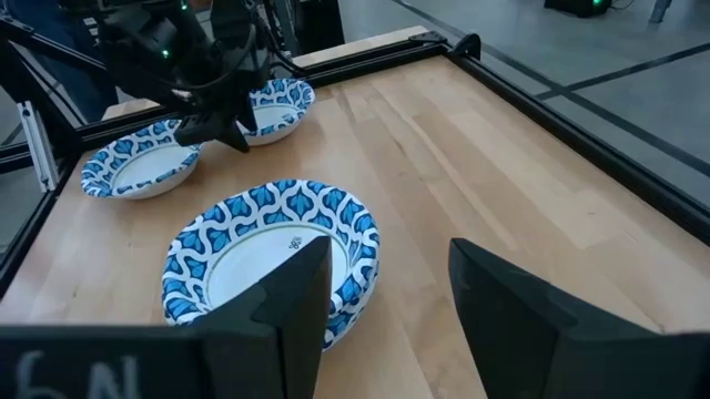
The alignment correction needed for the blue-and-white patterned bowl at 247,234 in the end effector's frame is 12.2 centimetres to the left and 10.8 centimetres down.
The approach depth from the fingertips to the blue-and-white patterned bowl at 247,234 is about 23.7 centimetres.
